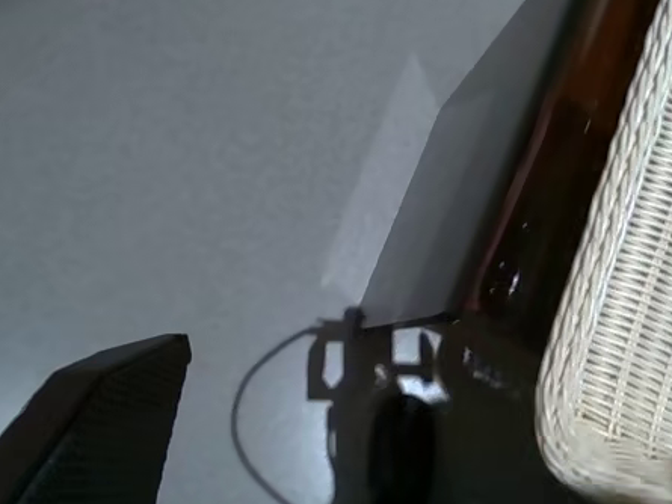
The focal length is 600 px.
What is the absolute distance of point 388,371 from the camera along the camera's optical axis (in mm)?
608

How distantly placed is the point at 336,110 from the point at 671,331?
44.8cm

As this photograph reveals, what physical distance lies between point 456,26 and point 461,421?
431mm

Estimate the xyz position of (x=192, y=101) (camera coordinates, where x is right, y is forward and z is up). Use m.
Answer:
(-0.155, 0.667, 0.162)

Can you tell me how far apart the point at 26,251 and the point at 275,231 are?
0.263m

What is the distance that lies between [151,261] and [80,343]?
0.359 feet

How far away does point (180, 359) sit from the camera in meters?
0.107

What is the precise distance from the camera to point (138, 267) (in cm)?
62.8

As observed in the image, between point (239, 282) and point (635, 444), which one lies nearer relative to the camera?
point (635, 444)

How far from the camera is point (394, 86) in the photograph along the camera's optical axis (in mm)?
655

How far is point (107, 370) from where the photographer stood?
0.285ft

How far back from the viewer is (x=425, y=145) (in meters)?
0.642

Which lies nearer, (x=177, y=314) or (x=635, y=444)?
(x=635, y=444)

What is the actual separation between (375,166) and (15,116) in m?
0.398

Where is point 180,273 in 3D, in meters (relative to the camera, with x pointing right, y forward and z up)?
(-0.160, 0.624, -0.024)

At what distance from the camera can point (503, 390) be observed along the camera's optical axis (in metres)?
0.611

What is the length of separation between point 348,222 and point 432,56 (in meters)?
0.208

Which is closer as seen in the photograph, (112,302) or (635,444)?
(635,444)

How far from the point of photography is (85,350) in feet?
2.007

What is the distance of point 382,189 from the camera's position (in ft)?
2.079

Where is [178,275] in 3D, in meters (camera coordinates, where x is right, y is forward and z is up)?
(-0.162, 0.624, -0.025)
